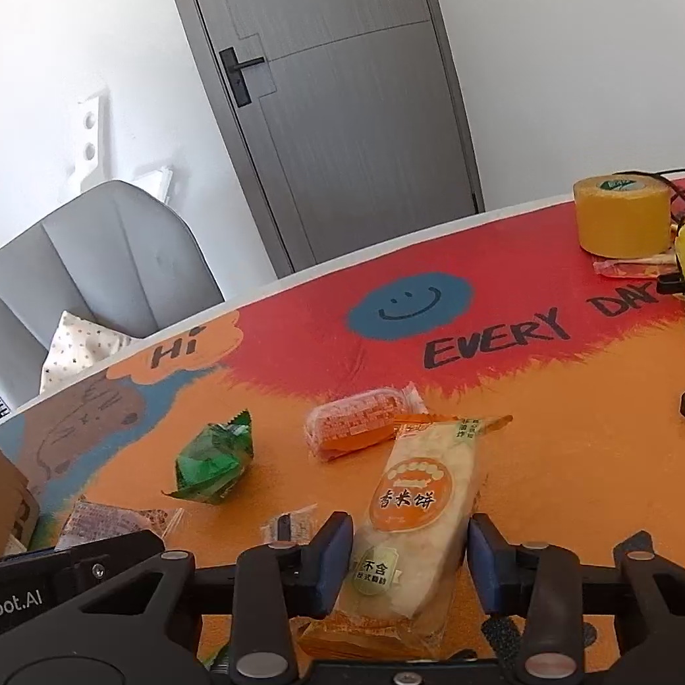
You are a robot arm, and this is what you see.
[request] If this photo were mirrored left-to-right, would the green packet near x=219, y=454 then appear to the right of the yellow tape roll?
[reply] Yes
[request] Which would survive longer if the image were gradually cropped from the right: the green packet near x=219, y=454 or the yellow tape roll?
[reply] The green packet
[request] If fog creeps into the image from the bottom edge, which of the green packet near x=219, y=454 or the yellow tape roll is swallowed first?
[reply] The green packet
